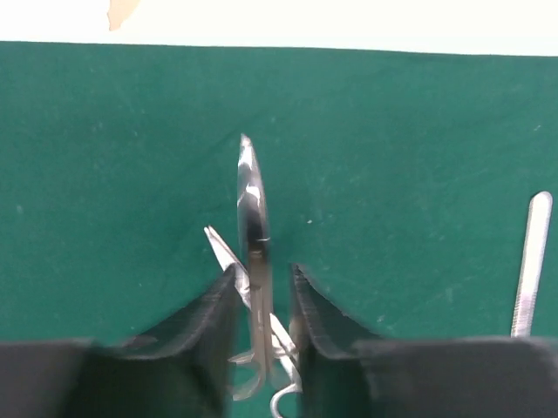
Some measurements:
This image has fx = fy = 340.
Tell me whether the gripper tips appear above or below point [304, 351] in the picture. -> above
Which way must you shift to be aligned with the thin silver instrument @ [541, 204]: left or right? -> right
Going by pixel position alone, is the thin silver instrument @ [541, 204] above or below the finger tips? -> above
